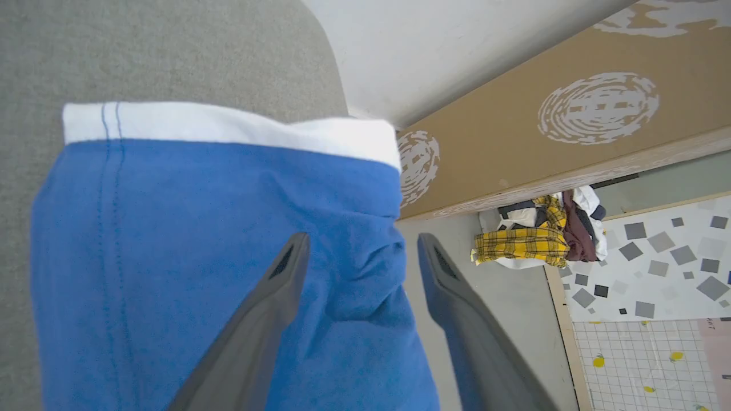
distance to point [328, 74] minus distance to point [277, 76] (centimeters):
5.2
distance camera to point [442, 52] (centimeters):
50.5
point [462, 295] depth estimate (centimeters):
7.8
